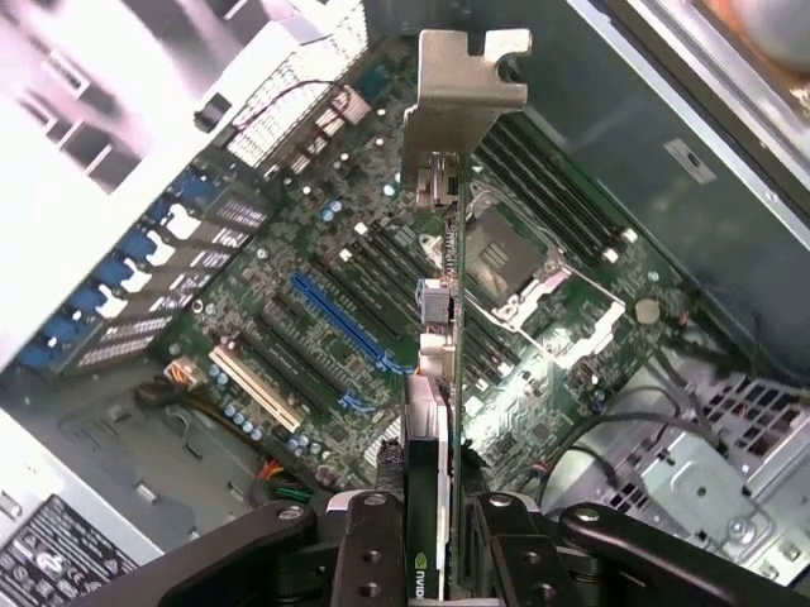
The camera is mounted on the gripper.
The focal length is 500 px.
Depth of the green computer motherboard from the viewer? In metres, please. About 0.382 m.
